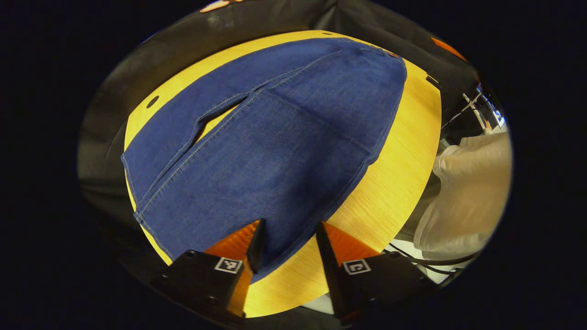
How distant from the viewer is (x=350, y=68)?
0.23m

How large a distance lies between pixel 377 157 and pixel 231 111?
21.5 cm

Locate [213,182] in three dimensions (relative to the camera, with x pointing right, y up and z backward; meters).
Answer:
(-0.094, -0.018, -0.154)

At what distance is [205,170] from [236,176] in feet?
0.15

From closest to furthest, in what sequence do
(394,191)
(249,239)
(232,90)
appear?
(249,239) → (394,191) → (232,90)

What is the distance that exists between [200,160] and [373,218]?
0.735ft

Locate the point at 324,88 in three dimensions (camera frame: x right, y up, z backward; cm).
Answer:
(5.1, 15.0, -20.4)

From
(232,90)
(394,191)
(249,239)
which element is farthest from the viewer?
(232,90)

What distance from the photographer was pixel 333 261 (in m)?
0.07

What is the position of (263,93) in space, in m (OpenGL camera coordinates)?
(-0.048, 0.136, -0.201)

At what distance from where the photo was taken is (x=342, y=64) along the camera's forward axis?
23.9cm

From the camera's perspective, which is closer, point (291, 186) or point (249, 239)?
point (249, 239)

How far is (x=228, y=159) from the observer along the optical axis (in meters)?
0.16

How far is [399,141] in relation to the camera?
16.9 cm

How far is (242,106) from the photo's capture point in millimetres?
192

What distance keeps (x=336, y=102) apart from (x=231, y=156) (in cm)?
17.0

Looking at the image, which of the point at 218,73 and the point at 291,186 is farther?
the point at 218,73

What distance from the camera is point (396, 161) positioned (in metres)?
0.16

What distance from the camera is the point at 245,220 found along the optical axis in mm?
139

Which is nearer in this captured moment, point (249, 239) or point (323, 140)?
point (249, 239)

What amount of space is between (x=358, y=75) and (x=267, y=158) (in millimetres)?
267

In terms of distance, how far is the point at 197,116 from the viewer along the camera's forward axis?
0.19 meters

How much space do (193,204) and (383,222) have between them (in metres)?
0.23
